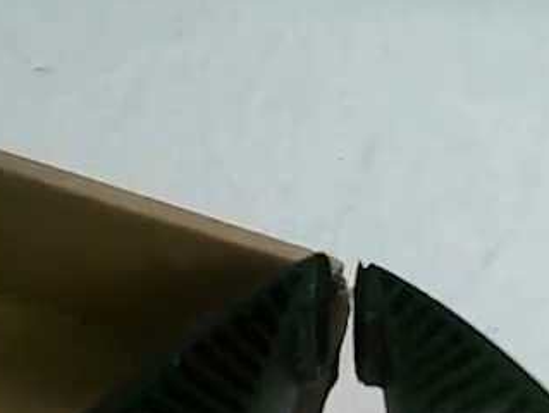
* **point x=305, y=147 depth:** 22.5 centimeters
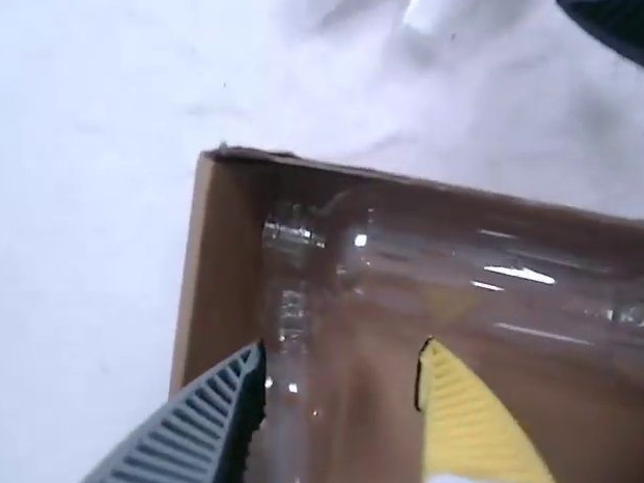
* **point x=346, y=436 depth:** 17.8 centimeters
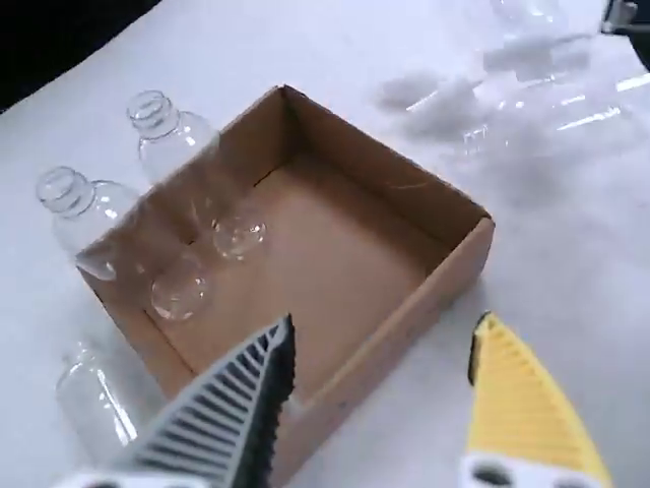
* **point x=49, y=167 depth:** 34.4 centimeters
